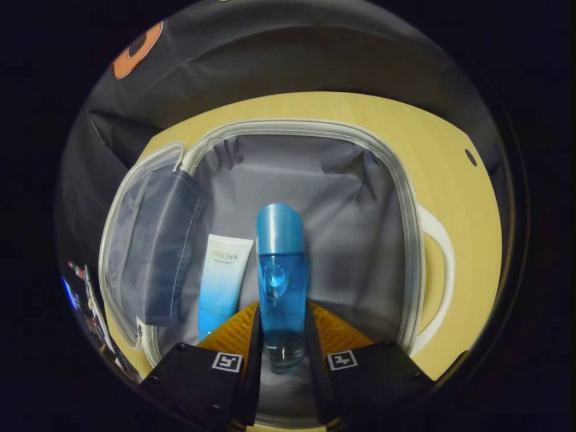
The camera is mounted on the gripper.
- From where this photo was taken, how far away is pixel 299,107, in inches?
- 13in.
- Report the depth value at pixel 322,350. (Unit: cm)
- 7cm.
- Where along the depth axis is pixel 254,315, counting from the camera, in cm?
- 12cm.
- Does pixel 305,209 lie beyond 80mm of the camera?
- Yep.
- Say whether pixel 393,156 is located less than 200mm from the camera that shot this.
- Yep.
